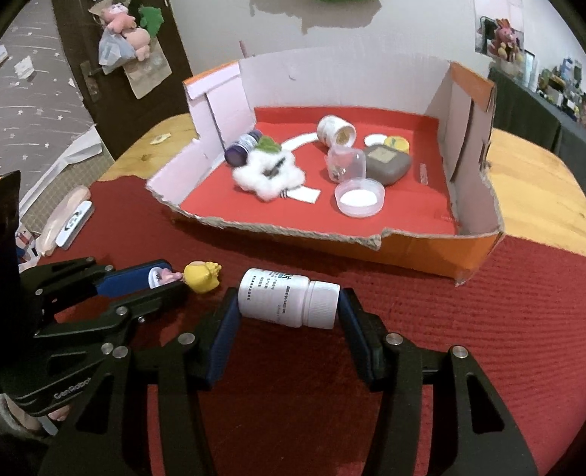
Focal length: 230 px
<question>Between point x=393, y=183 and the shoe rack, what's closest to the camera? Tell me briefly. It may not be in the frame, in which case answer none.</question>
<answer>none</answer>
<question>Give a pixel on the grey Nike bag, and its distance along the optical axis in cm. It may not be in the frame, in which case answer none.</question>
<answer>none</answer>
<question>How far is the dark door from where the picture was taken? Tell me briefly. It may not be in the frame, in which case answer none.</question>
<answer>92.6 centimeters or so.</answer>
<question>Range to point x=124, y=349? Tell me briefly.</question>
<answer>Close to 6.1 centimeters.</answer>
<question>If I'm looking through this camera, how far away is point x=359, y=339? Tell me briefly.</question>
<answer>It's roughly 8.1 centimeters from the lens.</answer>
